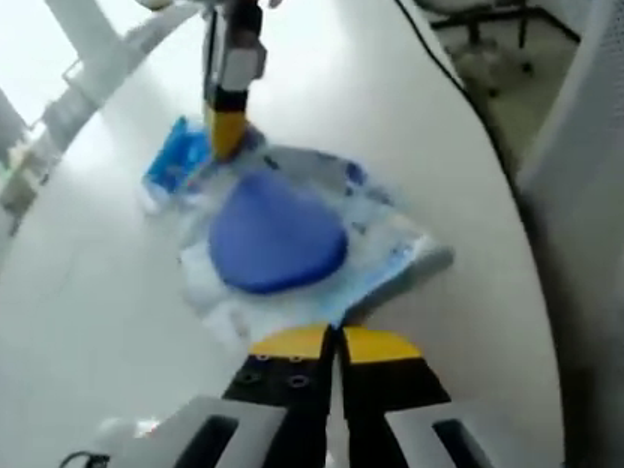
[INFO] 3D dist the spot at column 462, row 105 to the spot at column 132, row 30: 272.3 cm
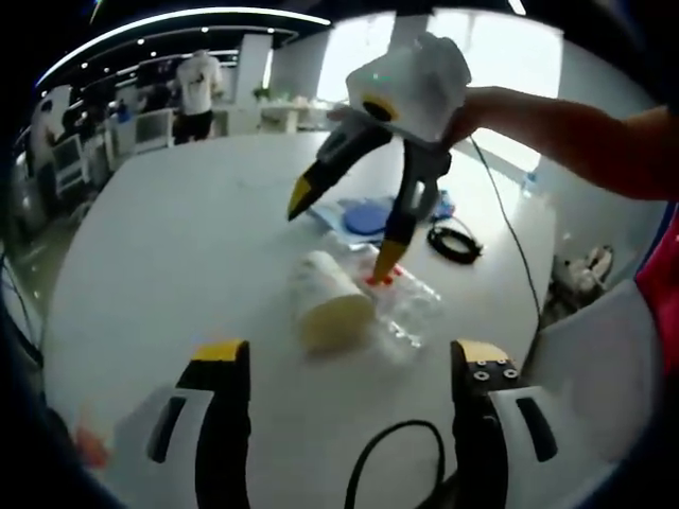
[INFO] 3D dist the spot at column 490, row 203 to the spot at column 233, row 89: 571.1 cm
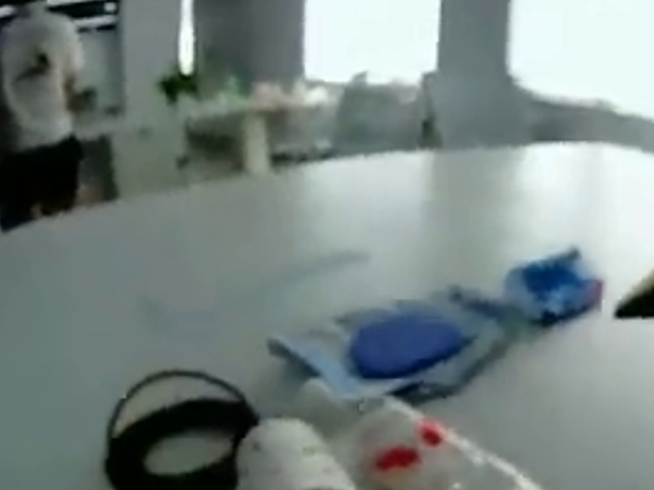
[INFO] 3D dist the spot at column 315, row 186 to the spot at column 442, row 167: 37.3 cm
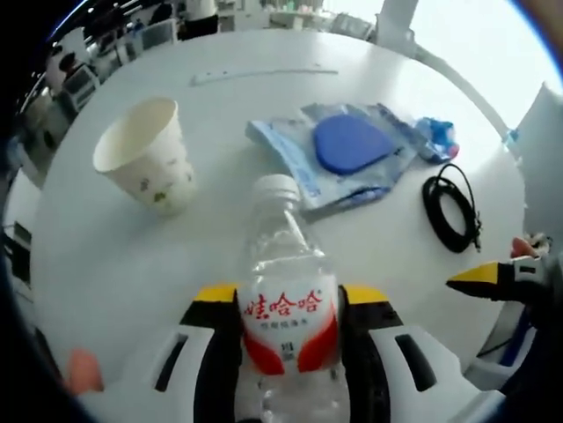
[INFO] 3D dist the spot at column 179, row 267 to the spot at column 355, row 205: 16.3 cm
